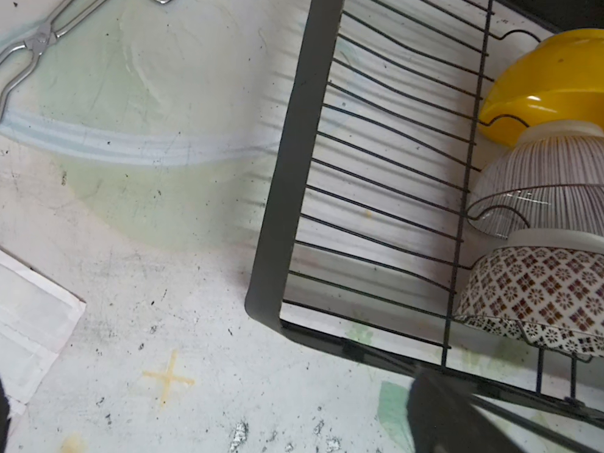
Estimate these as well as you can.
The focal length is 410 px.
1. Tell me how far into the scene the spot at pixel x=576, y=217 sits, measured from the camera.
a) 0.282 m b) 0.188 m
a
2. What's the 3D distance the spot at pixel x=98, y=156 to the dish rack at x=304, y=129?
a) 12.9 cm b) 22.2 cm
a
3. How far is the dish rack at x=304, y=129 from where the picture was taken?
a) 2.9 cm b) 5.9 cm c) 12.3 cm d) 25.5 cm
d
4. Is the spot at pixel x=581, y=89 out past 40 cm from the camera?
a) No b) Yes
a
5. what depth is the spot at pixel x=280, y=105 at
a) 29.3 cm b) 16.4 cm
a
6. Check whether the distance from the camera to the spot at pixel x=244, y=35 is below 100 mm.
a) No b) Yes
a
